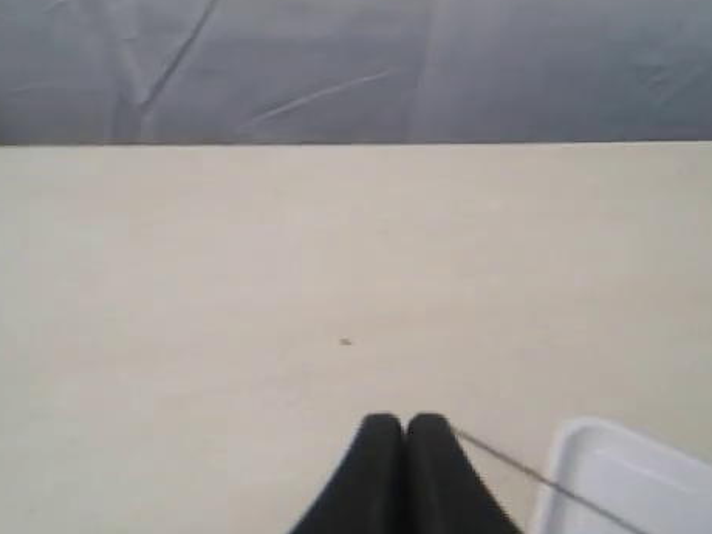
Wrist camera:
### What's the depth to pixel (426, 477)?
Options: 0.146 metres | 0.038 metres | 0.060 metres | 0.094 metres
0.094 metres

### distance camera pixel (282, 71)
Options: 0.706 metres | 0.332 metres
0.706 metres

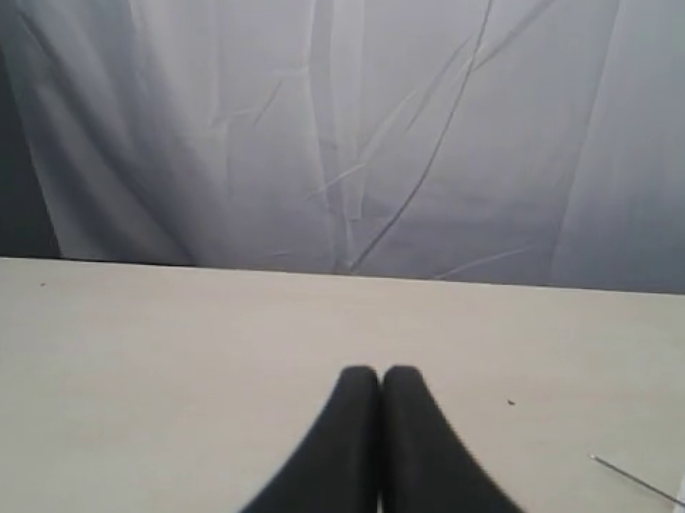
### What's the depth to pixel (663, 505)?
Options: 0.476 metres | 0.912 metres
0.476 metres

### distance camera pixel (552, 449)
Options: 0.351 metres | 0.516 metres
0.516 metres

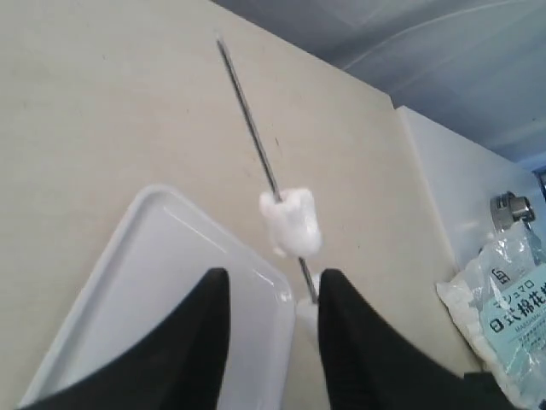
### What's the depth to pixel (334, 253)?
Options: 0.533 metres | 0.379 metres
0.533 metres

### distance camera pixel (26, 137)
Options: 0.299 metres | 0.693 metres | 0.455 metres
0.299 metres

